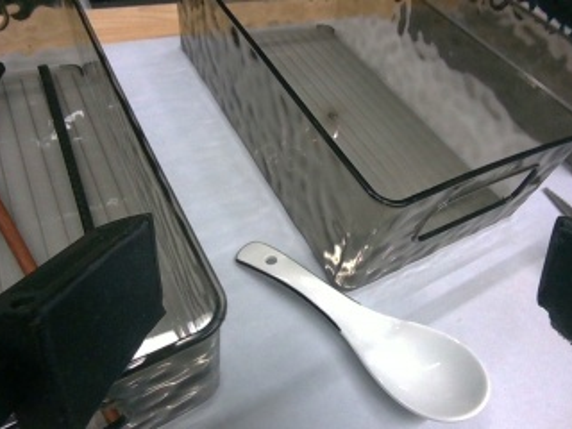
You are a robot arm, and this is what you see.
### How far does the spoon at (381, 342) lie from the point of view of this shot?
18.1 centimetres

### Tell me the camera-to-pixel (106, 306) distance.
7.1 centimetres

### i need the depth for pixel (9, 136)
24.1 centimetres

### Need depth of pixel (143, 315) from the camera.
8.4 centimetres

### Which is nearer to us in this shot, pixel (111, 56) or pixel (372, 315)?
Pixel (372, 315)

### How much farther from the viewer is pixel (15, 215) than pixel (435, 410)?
4.9 centimetres

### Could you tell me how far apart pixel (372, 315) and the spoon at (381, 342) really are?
1.3 centimetres

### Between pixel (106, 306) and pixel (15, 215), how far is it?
17.4 centimetres

